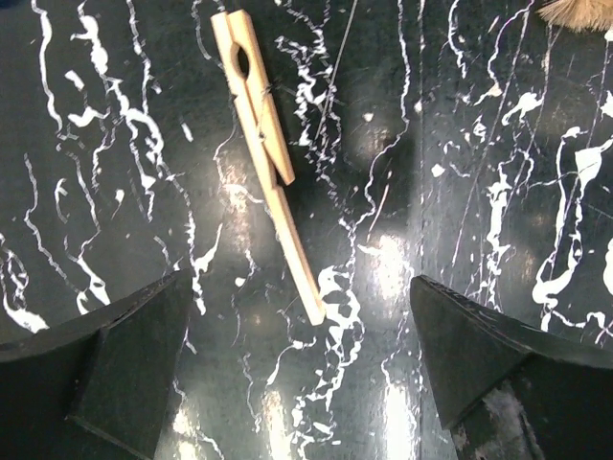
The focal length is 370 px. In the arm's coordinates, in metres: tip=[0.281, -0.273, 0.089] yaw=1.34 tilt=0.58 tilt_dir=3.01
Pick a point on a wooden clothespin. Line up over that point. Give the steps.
Wooden clothespin: pixel (233, 29)
Where the gripper would land: (312, 228)
Gap right in the image ≈ -0.040 m
Gap up in the image ≈ 0.106 m
Image right, in the arm's axes = (cos(yaw), sin(yaw)) = (cos(1.34), sin(1.34)) = (0.229, 0.973)
Image up, in the arm's axes = (-sin(yaw), cos(yaw)) = (-0.973, 0.229)
Move = gap right × image right + gap up × image up = -0.040 × (0.229, 0.973) + 0.106 × (-0.973, 0.229) = (-0.112, -0.015) m
Goal = tip + move = (0.281, -0.273) + (-0.112, -0.015) = (0.169, -0.288) m
Length of the move = √((-0.112)² + (-0.015)²) = 0.113 m
Lined up before the move (within 0.02 m)? 0.113 ≥ 0.02, so no
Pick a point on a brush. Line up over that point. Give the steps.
Brush: pixel (578, 14)
Where the gripper would land: (312, 228)
Gap right in the image ≈ 0.119 m
Gap up in the image ≈ 0.110 m
Image right, in the arm's axes = (cos(yaw), sin(yaw)) = (cos(1.34), sin(1.34)) = (0.229, 0.973)
Image up, in the arm's axes = (-sin(yaw), cos(yaw)) = (-0.973, 0.229)
Move = gap right × image right + gap up × image up = 0.119 × (0.229, 0.973) + 0.110 × (-0.973, 0.229) = (-0.080, 0.141) m
Goal = tip + move = (0.281, -0.273) + (-0.080, 0.141) = (0.201, -0.132) m
Length of the move = √((-0.080)² + 0.141²) = 0.162 m
Lined up before the move (within 0.02 m)? 0.162 ≥ 0.02, so no
